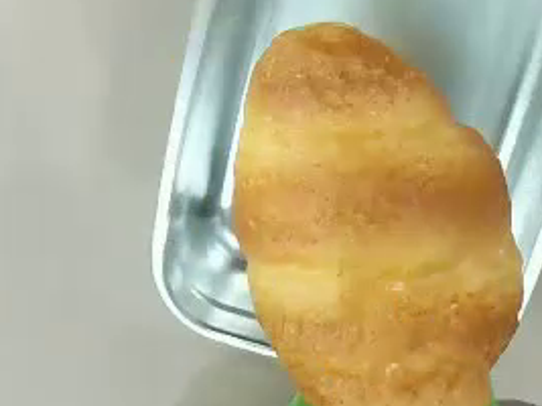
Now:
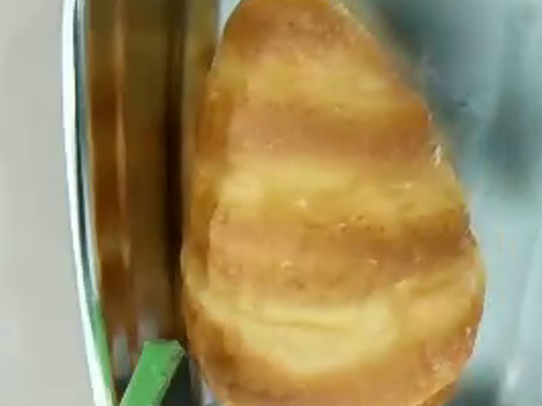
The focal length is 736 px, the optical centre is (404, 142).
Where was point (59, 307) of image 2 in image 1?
[131, 105]
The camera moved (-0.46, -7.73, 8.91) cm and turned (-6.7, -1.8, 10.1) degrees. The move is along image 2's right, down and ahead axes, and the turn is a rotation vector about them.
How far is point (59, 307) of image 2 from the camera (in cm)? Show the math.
Match in image 1: (131, 105)
Lens distortion: too large to triangulate
Depth: about 19.4 cm
